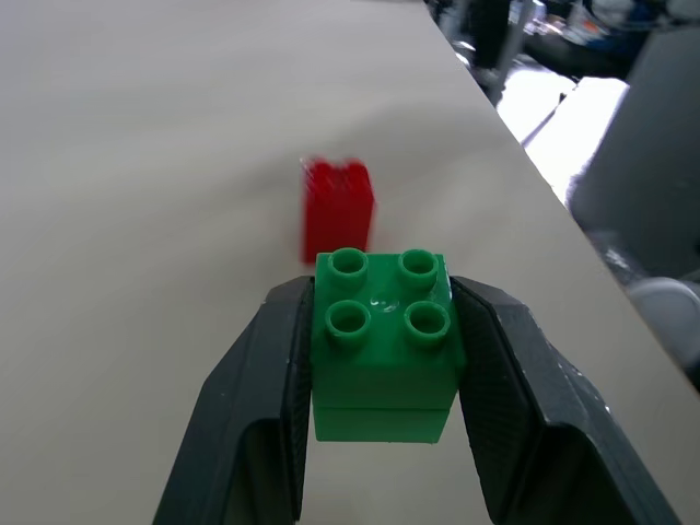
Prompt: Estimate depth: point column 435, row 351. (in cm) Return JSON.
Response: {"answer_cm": 8.1}

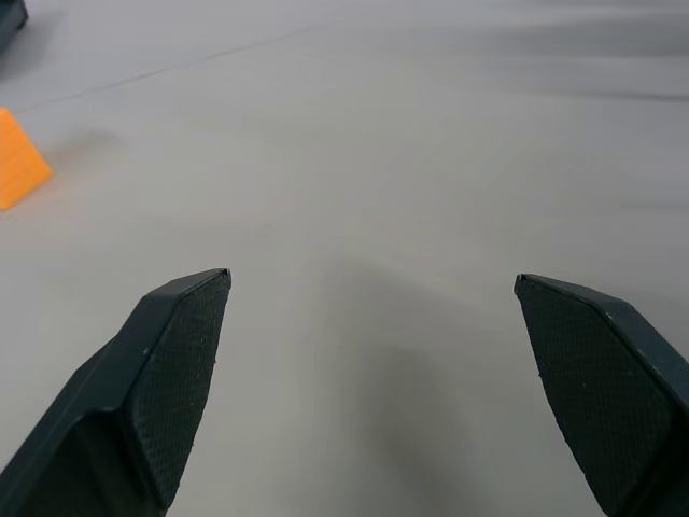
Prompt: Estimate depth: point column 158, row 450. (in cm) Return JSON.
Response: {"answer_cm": 6.3}

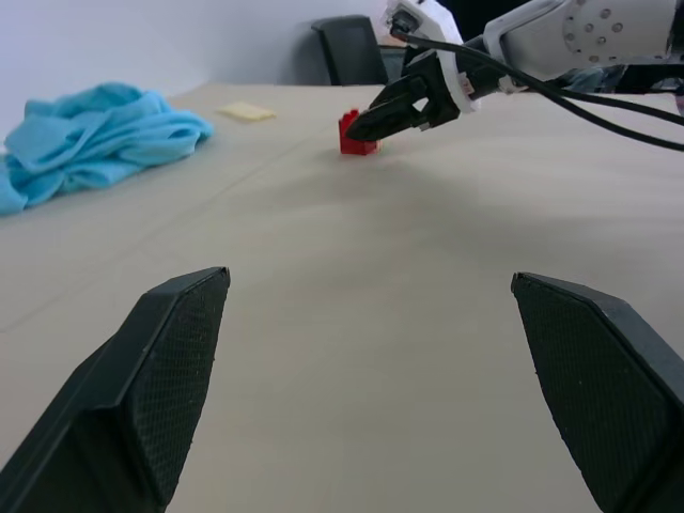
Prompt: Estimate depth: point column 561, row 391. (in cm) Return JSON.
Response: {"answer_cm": 8.0}

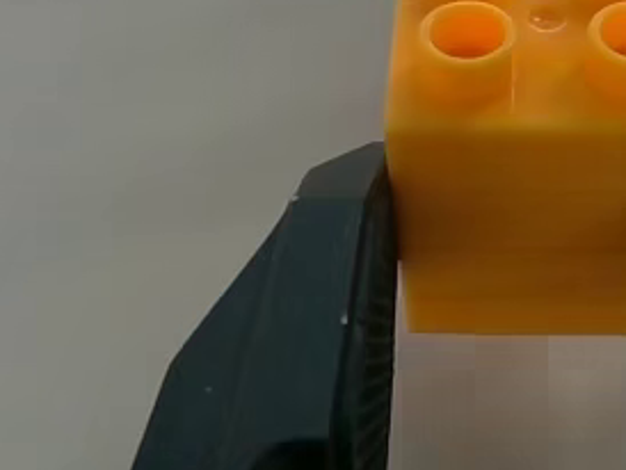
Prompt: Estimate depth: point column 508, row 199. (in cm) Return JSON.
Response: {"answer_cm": 8.9}

